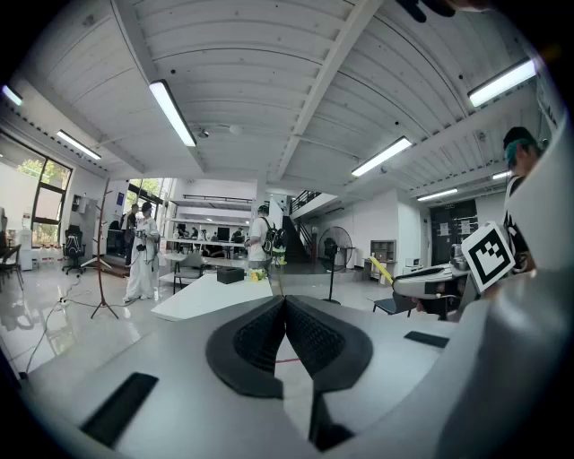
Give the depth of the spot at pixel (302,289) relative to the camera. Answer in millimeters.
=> about 3189 mm
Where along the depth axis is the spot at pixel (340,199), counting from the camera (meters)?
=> about 4.299 m
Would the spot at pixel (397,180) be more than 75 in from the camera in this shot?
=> yes
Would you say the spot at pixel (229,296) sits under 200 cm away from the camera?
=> yes
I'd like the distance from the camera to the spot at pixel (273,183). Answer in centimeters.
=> about 337.8 cm
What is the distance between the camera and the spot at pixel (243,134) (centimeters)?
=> about 198.9 cm
